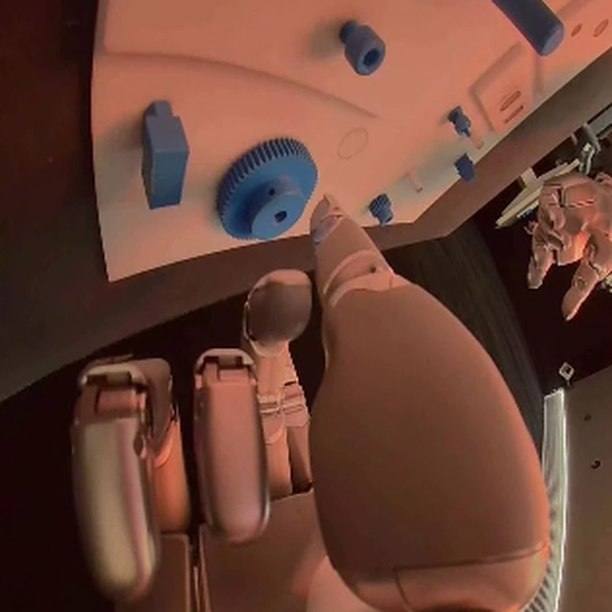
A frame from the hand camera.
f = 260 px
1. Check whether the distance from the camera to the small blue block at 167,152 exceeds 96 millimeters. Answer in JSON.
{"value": false}
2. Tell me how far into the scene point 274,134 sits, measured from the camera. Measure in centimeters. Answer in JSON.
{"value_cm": 12.1}
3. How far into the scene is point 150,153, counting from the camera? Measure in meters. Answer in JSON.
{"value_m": 0.070}
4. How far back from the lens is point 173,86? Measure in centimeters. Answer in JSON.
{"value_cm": 7.4}
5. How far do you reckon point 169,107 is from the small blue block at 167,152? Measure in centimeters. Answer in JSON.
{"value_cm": 2.0}
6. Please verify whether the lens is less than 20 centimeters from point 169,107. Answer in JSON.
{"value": true}
